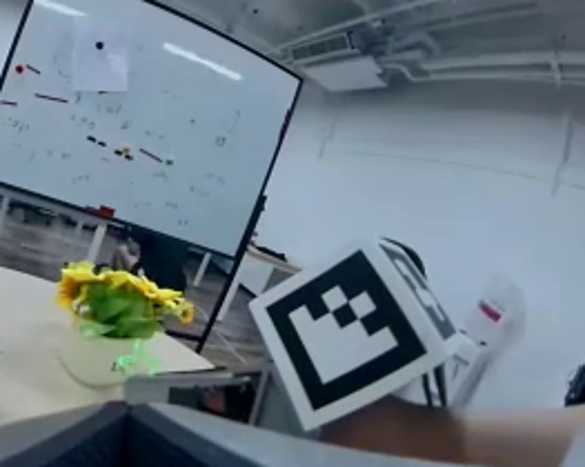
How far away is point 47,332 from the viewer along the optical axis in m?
0.419

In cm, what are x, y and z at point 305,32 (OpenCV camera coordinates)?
(32.0, -239.6, 396.1)

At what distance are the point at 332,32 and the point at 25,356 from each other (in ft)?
11.983

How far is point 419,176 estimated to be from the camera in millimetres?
3364

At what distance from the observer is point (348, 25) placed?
2.958 meters

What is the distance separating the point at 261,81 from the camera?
1394 mm

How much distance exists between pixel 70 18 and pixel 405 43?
9.531 ft

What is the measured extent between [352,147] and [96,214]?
3.281m

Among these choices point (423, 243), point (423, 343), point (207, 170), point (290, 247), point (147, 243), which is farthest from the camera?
point (290, 247)

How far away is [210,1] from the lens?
11.074 feet

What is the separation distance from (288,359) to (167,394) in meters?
0.078

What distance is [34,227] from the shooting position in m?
2.882

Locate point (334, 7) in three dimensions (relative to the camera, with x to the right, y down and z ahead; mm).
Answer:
(612, -2307, 3389)

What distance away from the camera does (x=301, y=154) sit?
173.82 inches

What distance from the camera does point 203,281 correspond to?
13.003ft

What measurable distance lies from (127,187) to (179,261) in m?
1.005

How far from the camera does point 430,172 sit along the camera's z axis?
10.825 ft

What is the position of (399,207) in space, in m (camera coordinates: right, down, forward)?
(1.007, -0.234, 3.417)

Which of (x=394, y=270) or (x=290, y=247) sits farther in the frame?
(x=290, y=247)

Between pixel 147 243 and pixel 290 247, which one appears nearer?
pixel 147 243

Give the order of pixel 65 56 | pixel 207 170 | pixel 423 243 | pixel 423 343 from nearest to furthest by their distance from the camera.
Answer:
pixel 423 343 < pixel 65 56 < pixel 207 170 < pixel 423 243

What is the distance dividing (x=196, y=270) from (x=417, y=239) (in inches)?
94.77

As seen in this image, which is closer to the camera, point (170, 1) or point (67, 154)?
point (67, 154)
